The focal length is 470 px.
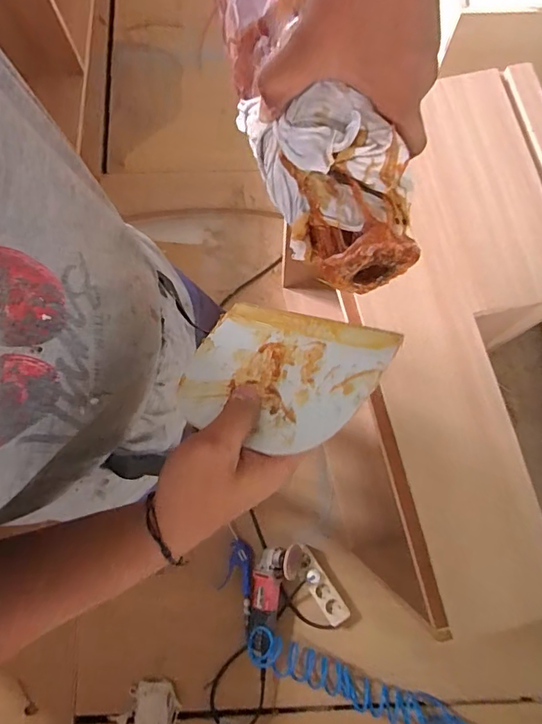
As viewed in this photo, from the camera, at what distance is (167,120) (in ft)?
5.147

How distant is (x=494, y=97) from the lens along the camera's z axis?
74.8cm

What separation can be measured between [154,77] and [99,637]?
1.691 metres

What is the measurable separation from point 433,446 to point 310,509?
69.4 centimetres

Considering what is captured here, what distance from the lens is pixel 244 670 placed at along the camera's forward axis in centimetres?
125.3

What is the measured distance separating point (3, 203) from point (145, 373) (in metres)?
0.158

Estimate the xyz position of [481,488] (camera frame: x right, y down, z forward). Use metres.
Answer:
(0.287, 0.173, 0.631)

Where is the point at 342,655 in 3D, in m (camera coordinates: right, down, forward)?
(0.183, 0.745, 1.164)

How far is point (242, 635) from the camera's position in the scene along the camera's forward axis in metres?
1.124

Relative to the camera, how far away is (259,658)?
1.085m

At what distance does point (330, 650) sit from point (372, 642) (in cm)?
11.3

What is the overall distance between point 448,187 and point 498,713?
1284mm

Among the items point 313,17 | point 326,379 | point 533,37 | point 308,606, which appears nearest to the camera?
point 313,17

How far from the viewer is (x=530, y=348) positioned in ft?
4.172

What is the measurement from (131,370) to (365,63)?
240 mm

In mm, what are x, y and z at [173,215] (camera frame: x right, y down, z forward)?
(-294, -442, 1452)

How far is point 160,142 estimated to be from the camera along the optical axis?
154.7 cm

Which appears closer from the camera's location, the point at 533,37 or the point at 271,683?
the point at 271,683

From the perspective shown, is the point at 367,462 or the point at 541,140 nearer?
the point at 541,140

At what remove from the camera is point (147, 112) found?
1.574m

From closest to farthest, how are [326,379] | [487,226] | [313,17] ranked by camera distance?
[313,17] < [326,379] < [487,226]

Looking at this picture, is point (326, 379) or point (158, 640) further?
point (158, 640)

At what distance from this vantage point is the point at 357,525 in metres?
1.235
